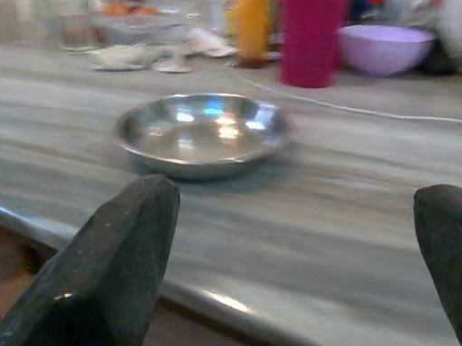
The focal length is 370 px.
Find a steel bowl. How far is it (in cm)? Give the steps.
Location: (201, 136)
Edge pixels: (118, 136), (288, 136)
Size in pixels = 288 - 118 = 170 px
Physical size: about 14.8 cm
Depth = focal length * physical size / size in pixels = 370 * 14.8 / 170 = 32.2 cm
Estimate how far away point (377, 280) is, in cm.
21.5
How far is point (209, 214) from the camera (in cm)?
26.1
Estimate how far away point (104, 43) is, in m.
0.690
